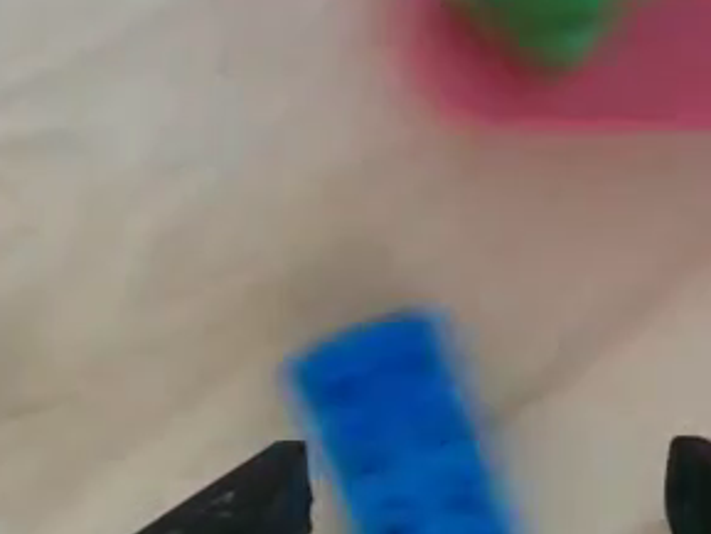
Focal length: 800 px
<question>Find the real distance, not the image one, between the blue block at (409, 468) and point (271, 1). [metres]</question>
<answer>around 0.106 m</answer>
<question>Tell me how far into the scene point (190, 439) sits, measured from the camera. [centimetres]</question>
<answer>around 18.6 cm</answer>
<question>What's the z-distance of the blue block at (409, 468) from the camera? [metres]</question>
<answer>around 0.169 m</answer>
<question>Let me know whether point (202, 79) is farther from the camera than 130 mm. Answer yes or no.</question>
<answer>yes</answer>
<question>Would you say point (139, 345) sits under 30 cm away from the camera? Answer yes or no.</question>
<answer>yes</answer>
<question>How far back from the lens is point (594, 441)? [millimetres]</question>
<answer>around 192 mm</answer>
